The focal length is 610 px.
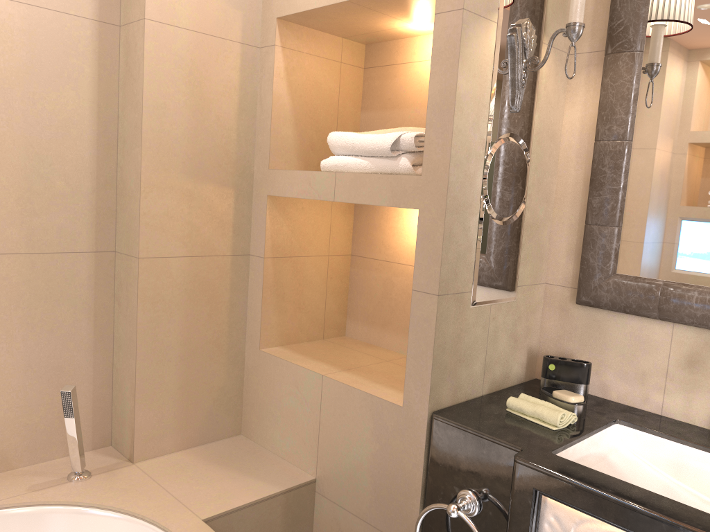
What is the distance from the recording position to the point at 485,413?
4.84 ft

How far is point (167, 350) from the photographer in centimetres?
180

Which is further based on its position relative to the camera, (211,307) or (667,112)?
(211,307)

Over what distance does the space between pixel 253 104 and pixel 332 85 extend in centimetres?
28

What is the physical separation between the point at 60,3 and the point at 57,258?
26.7 inches

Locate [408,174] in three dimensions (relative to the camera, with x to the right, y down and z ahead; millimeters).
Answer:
(133, -229, 1547)

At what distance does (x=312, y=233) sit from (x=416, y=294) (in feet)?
2.14

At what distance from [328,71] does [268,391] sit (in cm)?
104

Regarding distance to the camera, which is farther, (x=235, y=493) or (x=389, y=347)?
(x=389, y=347)

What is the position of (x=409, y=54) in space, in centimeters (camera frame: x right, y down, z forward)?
(17, -67, 194)

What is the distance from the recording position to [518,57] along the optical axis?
149 cm

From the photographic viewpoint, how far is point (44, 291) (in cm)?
169

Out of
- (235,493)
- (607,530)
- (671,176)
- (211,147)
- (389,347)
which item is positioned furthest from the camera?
(389,347)

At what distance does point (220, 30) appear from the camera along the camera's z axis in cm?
178

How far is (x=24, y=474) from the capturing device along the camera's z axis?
1.67 metres

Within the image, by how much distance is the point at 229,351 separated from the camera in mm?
1959

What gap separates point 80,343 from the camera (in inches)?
69.9

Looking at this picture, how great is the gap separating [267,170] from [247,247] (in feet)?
0.83

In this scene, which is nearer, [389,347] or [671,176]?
[671,176]

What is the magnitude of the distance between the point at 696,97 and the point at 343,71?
105 centimetres

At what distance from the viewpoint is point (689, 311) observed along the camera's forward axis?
4.81ft

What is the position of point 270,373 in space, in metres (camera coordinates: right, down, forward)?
(-0.26, 0.33, 1.91)

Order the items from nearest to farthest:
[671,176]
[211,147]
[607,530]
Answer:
[607,530] < [671,176] < [211,147]
